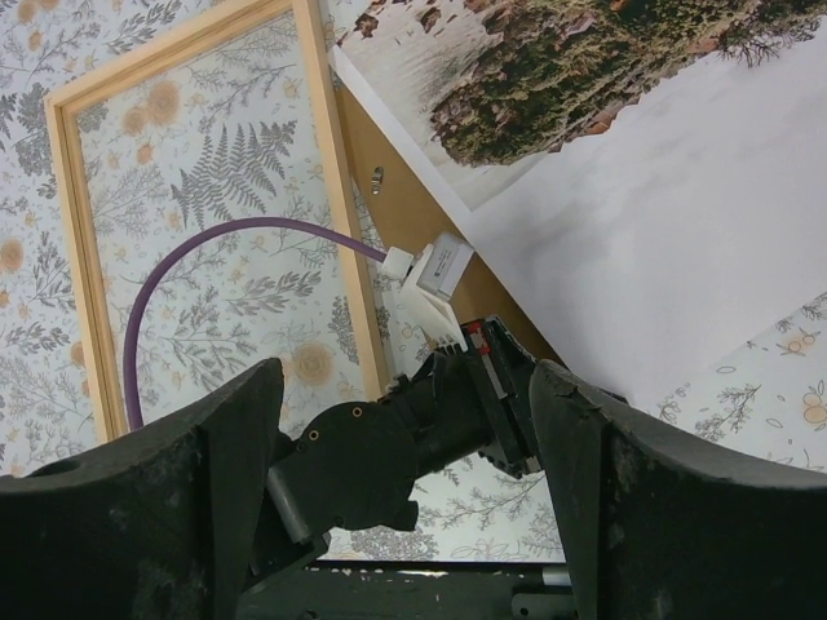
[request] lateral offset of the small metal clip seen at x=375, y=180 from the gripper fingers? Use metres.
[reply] About 0.025 metres to the left, I think.
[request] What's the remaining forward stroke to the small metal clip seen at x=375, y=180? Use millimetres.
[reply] 283 millimetres more.
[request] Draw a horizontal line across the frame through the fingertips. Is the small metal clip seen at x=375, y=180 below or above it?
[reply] In the frame, the small metal clip seen at x=375, y=180 is above the fingertips.
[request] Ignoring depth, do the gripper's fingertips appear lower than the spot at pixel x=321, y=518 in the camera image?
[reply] No.
